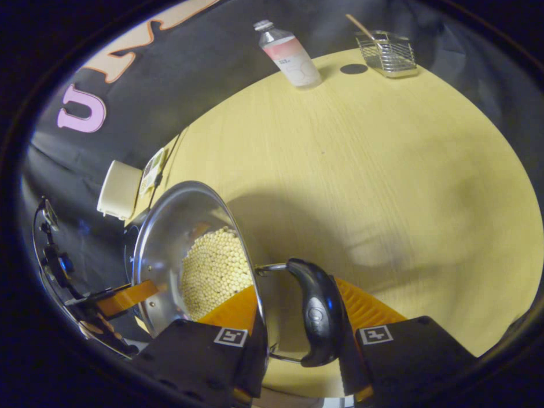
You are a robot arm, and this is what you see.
shallower of the pot at (x=183, y=225) and pixel (x=247, y=86) = the pot at (x=183, y=225)
shallower of pixel (x=392, y=226) and pixel (x=354, y=154) = pixel (x=392, y=226)
shallower of pixel (x=382, y=312) and pixel (x=297, y=96) = pixel (x=382, y=312)
shallower of pixel (x=171, y=289) and pixel (x=383, y=238) = pixel (x=383, y=238)
real distance pixel (x=171, y=289) to the pot at (x=183, y=225) = 13.1 cm
dist pixel (x=392, y=226) to pixel (x=247, y=86) = 51.6 cm
